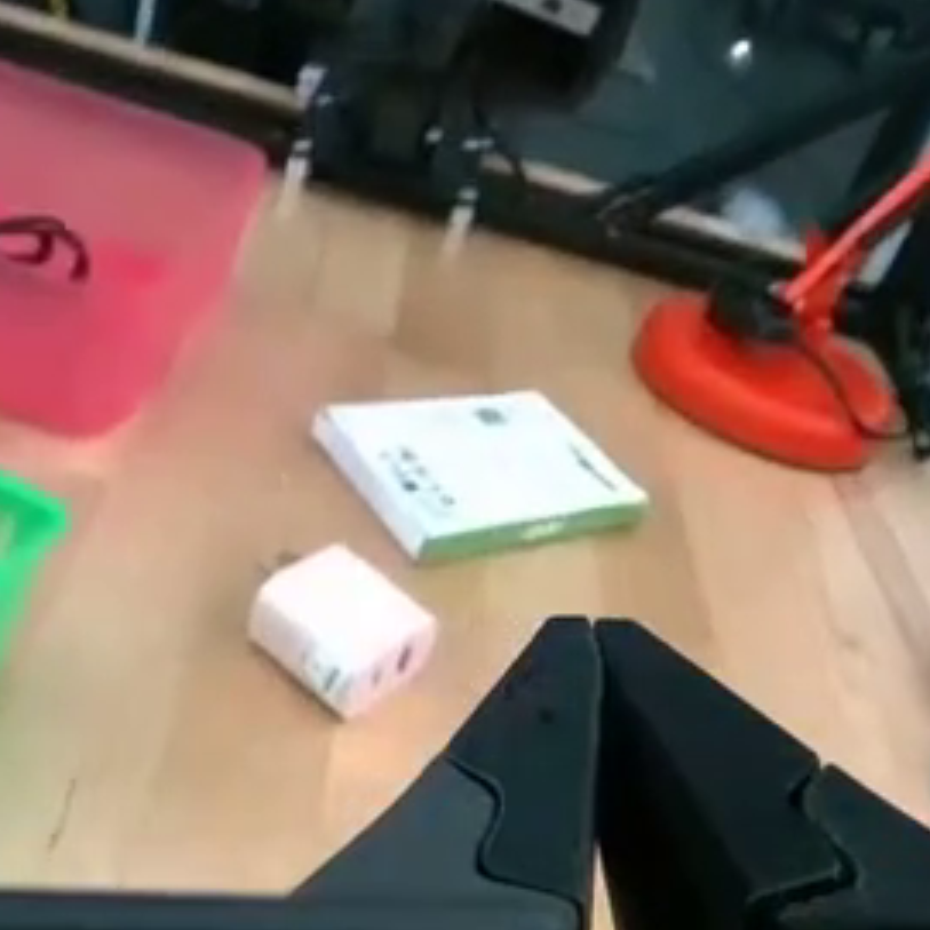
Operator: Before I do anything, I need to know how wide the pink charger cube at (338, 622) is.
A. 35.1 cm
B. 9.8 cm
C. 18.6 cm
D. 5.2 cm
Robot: D. 5.2 cm
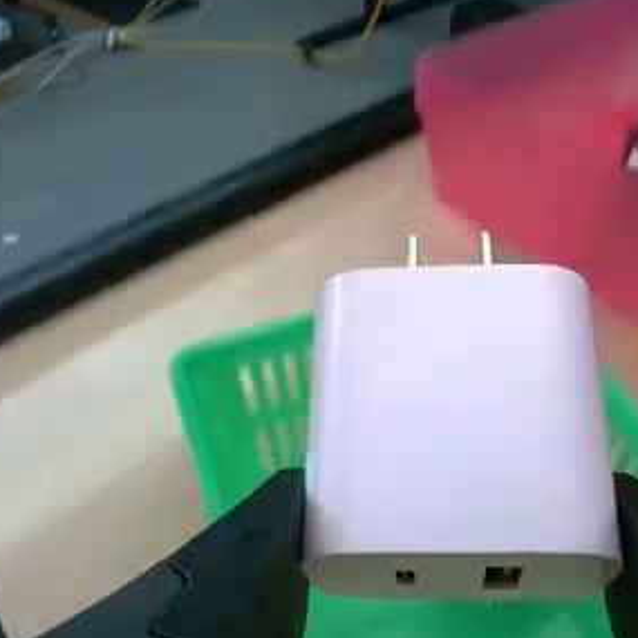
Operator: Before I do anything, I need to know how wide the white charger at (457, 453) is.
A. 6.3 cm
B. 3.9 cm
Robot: B. 3.9 cm
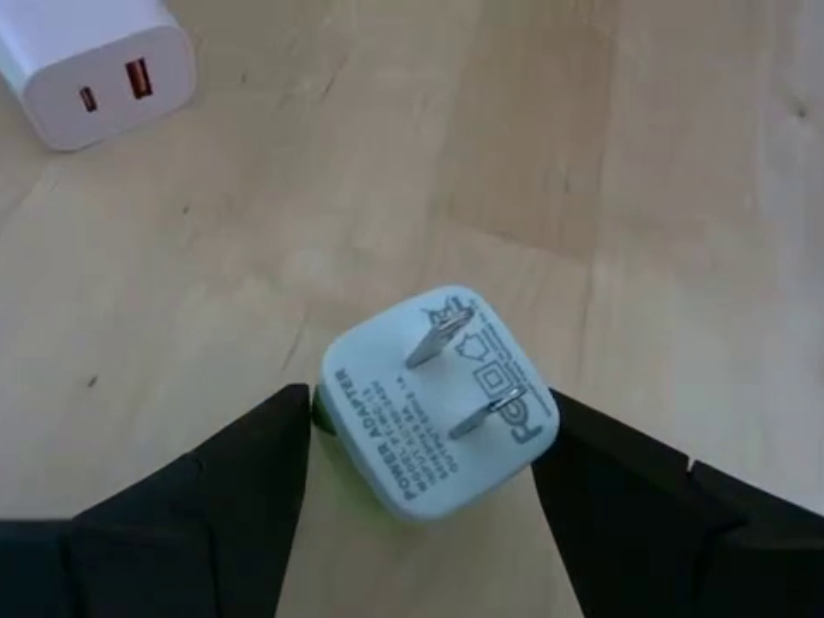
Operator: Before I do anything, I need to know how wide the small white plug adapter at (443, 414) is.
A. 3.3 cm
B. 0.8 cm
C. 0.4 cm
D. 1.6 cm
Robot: A. 3.3 cm
